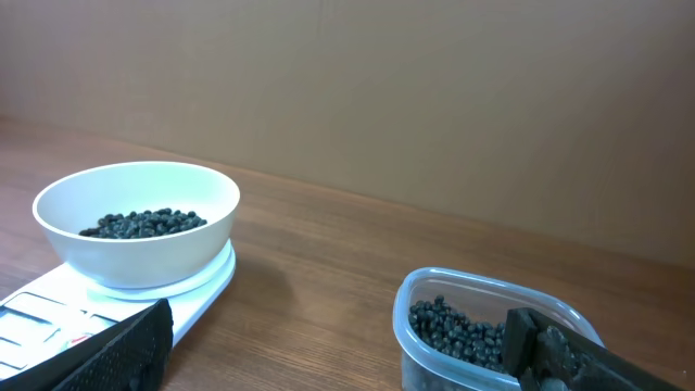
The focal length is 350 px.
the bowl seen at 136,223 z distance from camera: 35.5 centimeters.
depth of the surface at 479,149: 56.0 centimeters.
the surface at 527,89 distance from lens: 51.1 centimeters.
